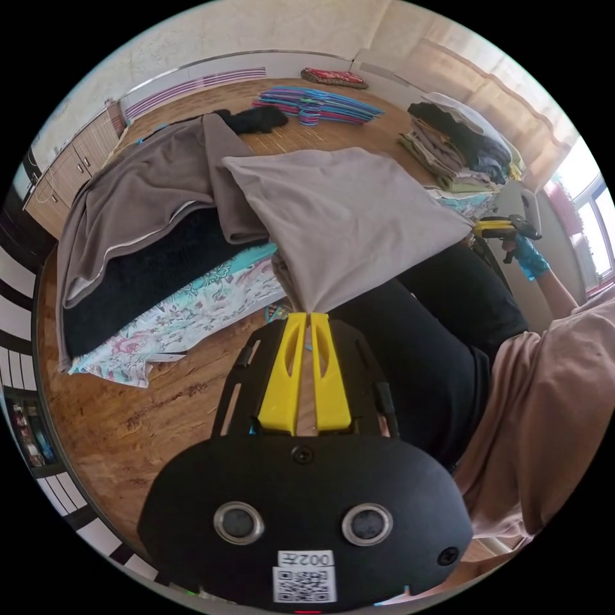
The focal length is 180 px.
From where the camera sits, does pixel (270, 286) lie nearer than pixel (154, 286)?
No

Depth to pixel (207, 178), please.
Pixel (207, 178) appears at a camera distance of 278 millimetres.

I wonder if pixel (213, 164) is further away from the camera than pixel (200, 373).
No

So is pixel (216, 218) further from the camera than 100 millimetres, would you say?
Yes

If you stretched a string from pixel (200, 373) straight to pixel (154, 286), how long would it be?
The estimated distance from pixel (154, 286) to pixel (200, 373) is 700 millimetres.

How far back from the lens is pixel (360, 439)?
The camera is separated from pixel (360, 439) by 49 millimetres.

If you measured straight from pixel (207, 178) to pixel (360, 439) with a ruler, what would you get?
The real-world distance between pixel (207, 178) and pixel (360, 439) is approximately 455 millimetres.

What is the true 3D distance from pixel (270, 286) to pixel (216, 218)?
Between pixel (270, 286) and pixel (216, 218), the distance is 274 millimetres.

